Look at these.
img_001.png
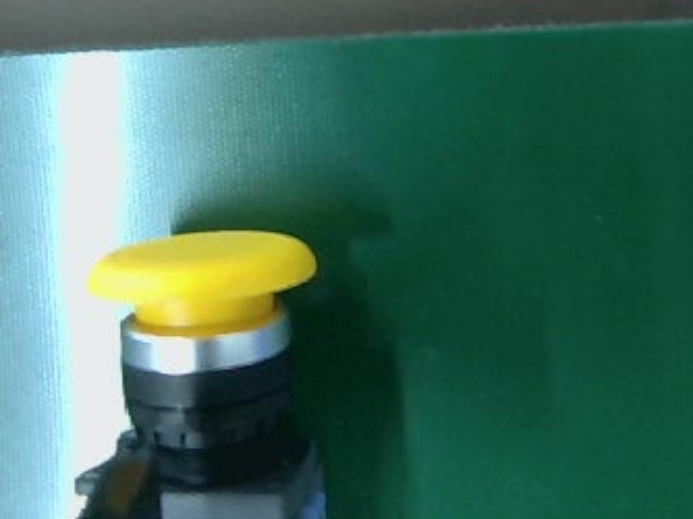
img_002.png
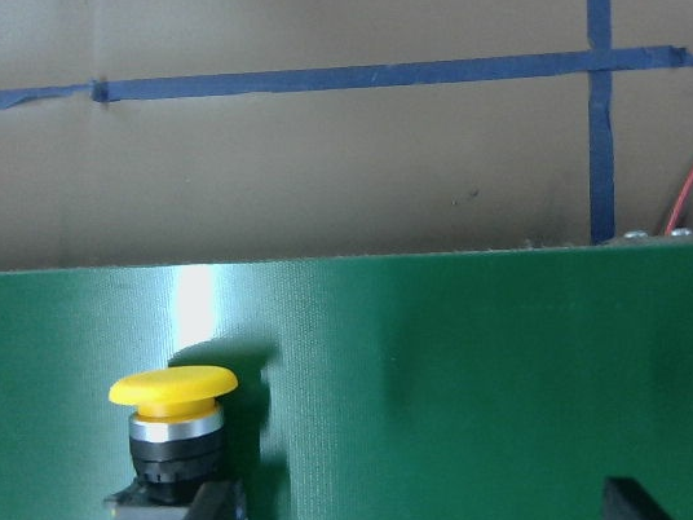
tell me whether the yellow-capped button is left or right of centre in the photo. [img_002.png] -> Left.
